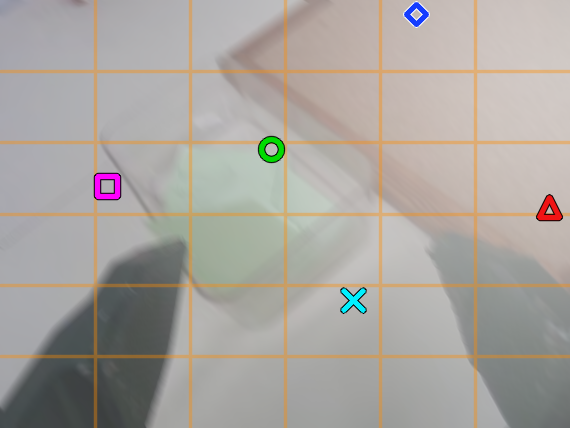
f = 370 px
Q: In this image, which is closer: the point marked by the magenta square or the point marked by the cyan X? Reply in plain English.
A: Out of the point marked by the magenta square and the point marked by the cyan X, closest to the camera is the point marked by the cyan X.
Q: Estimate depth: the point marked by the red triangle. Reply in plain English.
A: From where the picture was taken, the point marked by the red triangle is about 19 cm away.
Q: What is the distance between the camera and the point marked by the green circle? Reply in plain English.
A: The estimated depth of the point marked by the green circle from the camera is 27 cm.
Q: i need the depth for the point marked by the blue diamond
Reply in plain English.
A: The depth of the point marked by the blue diamond is 28 cm.
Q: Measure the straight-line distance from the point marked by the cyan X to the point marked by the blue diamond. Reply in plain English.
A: distance from the point marked by the cyan X to the point marked by the blue diamond is roughly 23 cm
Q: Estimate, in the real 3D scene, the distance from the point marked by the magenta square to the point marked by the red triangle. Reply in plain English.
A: The segment joining the point marked by the magenta square and the point marked by the red triangle has a length of 29 cm.
